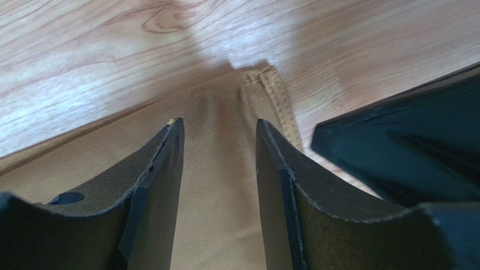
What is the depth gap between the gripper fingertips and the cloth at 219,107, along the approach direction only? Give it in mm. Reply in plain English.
Estimated 25 millimeters.
